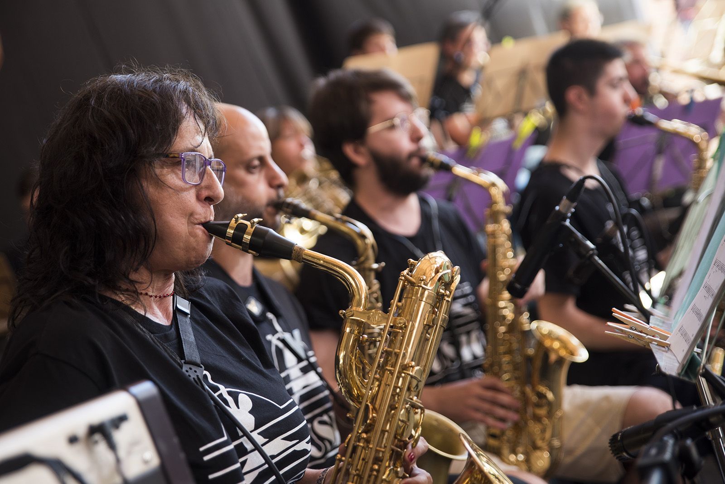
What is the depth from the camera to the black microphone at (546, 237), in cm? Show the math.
Opposite edges: (586, 178), (509, 294)
Actual size across the line of sight ≈ 42.5 cm
Size in the image = √((586 − 509)² + (294 − 178)²) = 139 px
Focal length ≈ 640 px
Depth = focal length × actual size ÷ size in the image = 640 × 42.5 ÷ 139 = 195.7 cm
